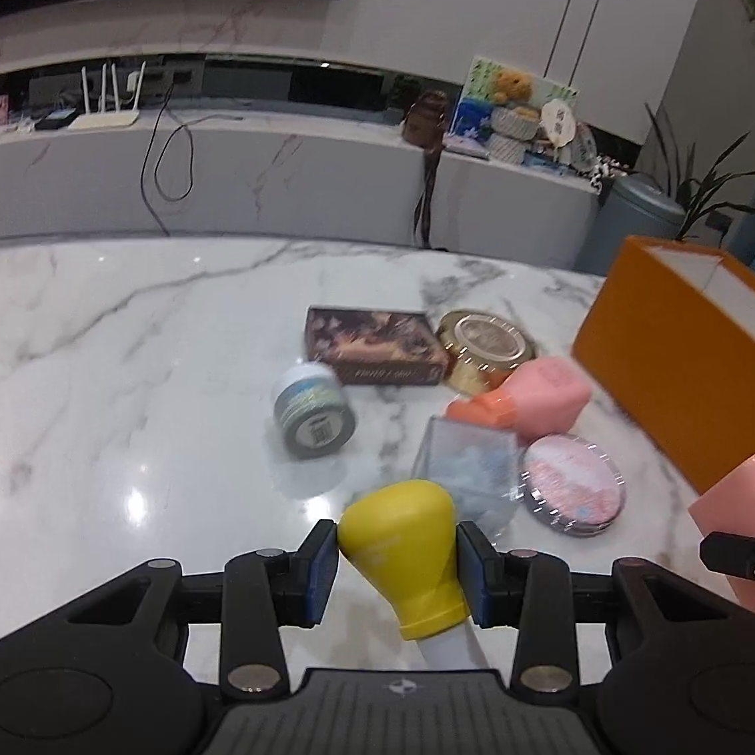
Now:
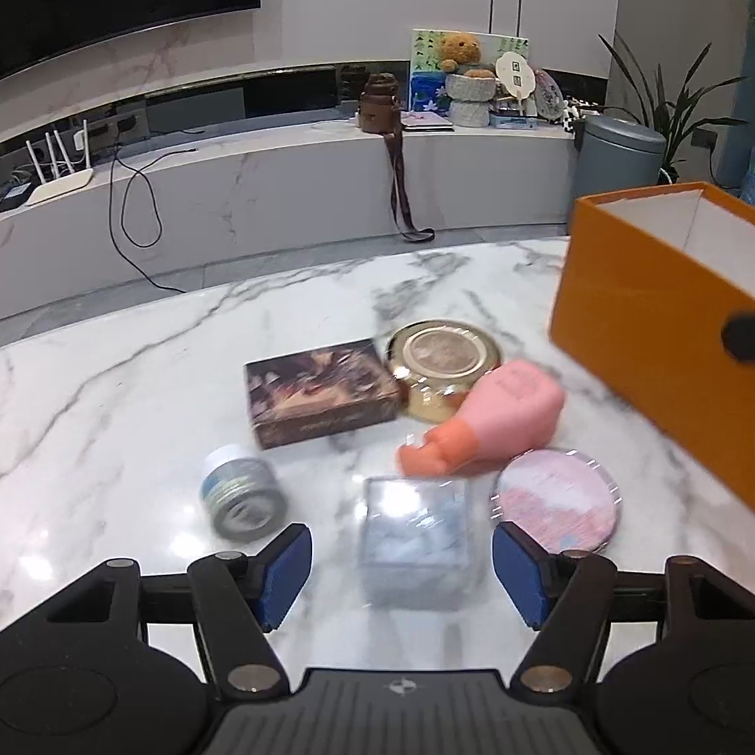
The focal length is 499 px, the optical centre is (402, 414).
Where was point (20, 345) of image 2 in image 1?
[67, 245]
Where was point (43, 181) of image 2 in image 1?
[88, 111]
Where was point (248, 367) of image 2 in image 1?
[312, 309]
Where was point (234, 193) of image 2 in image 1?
[269, 170]
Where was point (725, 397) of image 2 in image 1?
[720, 424]
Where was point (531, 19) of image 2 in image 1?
[587, 72]
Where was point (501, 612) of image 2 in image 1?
hidden
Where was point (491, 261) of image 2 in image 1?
[524, 279]
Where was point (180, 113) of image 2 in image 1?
[234, 81]
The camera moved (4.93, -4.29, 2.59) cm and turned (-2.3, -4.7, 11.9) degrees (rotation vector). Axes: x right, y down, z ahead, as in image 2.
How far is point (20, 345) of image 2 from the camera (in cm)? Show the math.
Match in image 1: (67, 245)
Lens distortion: too large to triangulate
Estimated depth ≈ 36.5 cm
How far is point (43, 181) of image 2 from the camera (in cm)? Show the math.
Match in image 1: (88, 111)
Lens distortion: too large to triangulate
Estimated depth ≈ 103.2 cm
